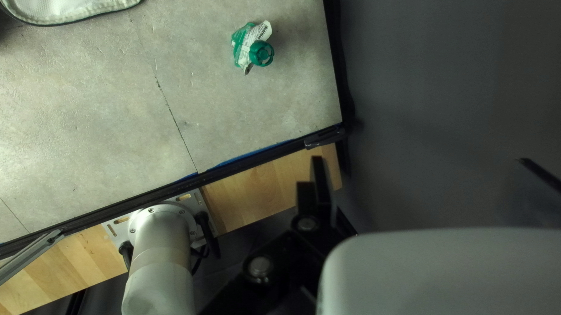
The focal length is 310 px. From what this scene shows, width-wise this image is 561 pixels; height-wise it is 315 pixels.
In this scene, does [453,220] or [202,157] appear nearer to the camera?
[453,220]

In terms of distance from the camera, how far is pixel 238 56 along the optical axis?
1.569 feet

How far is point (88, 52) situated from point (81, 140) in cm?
14.4

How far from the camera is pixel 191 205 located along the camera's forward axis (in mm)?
617

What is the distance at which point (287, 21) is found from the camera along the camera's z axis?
52.9cm

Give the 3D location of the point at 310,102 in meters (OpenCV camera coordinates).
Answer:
(0.057, -0.104, 0.601)

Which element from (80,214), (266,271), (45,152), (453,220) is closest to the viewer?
(266,271)

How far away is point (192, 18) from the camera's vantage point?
48.8 centimetres

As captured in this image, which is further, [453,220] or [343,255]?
[453,220]

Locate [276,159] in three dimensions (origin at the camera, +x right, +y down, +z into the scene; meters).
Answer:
(-0.008, 0.005, 0.631)

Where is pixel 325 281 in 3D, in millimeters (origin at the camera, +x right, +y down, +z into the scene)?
(11, 29, 73)

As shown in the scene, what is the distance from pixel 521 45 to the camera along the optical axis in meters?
0.276

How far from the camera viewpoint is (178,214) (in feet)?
1.925

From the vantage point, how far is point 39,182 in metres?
0.523

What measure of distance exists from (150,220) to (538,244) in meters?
0.587

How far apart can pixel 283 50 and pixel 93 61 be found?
30.0 cm

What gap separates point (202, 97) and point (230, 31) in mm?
120

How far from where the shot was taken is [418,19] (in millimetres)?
383

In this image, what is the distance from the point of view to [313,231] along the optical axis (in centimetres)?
10.3

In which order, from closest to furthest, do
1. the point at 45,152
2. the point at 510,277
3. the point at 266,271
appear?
the point at 510,277 < the point at 266,271 < the point at 45,152

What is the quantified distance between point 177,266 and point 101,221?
0.203 metres

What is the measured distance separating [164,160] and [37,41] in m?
0.250

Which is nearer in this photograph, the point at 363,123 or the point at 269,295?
the point at 269,295
